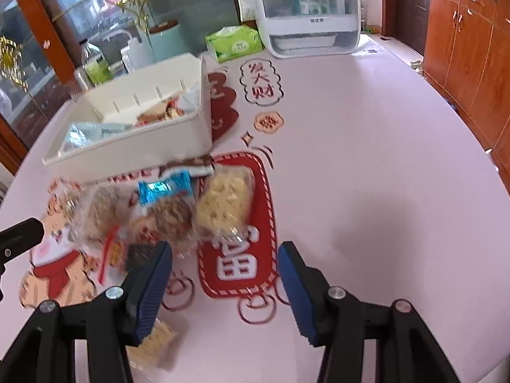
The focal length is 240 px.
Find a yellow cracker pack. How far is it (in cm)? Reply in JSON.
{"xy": [224, 200], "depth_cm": 27.4}
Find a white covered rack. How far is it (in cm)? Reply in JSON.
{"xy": [302, 12], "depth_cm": 41.8}
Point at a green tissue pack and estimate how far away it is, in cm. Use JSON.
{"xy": [234, 43], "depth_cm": 54.1}
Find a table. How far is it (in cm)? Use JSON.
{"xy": [380, 188], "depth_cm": 26.5}
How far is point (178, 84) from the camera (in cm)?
50.0
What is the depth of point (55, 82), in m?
1.464
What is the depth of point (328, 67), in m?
0.464
